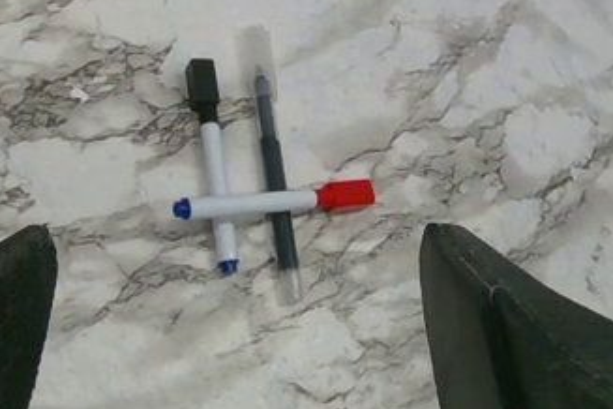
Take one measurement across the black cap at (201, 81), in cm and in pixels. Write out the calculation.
Actual size ≈ 3.1 cm
Edge pixels: (198, 58), (207, 121)
Size in the image = √((207 − 198)² + (121 − 58)²) = 64 px
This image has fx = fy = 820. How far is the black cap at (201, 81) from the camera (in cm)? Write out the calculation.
Distance = focal length × actual size / size in the image = 820 × 3.1 / 64 = 39.7 cm
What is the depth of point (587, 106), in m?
0.489
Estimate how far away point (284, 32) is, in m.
0.433
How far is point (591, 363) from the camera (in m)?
0.082
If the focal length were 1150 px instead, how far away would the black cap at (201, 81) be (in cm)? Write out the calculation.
Distance = focal length × actual size / size in the image = 1150 × 3.1 / 64 = 55.7 cm
